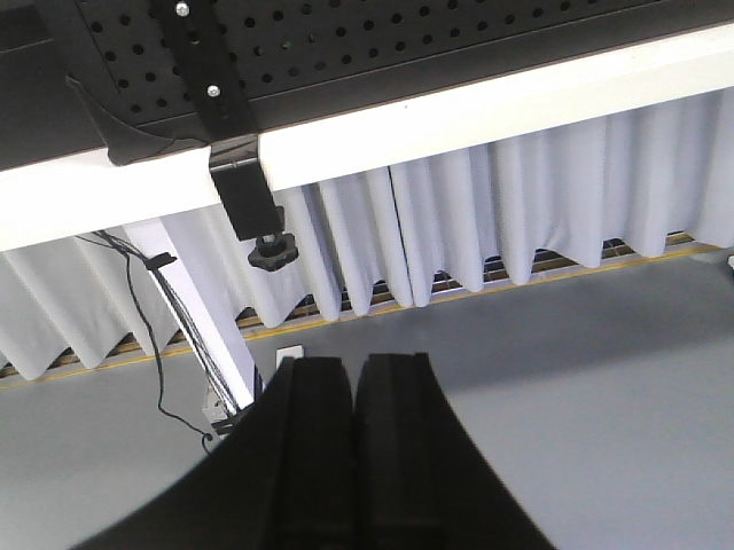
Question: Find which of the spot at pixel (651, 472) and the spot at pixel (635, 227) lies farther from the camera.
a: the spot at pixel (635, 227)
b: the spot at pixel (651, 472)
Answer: a: the spot at pixel (635, 227)

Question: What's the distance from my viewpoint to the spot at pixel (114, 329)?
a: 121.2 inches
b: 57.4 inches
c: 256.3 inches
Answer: b: 57.4 inches

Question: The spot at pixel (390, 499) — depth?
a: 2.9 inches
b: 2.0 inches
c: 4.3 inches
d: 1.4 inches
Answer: a: 2.9 inches

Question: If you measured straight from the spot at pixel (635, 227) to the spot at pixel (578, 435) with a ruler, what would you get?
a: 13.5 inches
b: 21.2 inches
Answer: b: 21.2 inches

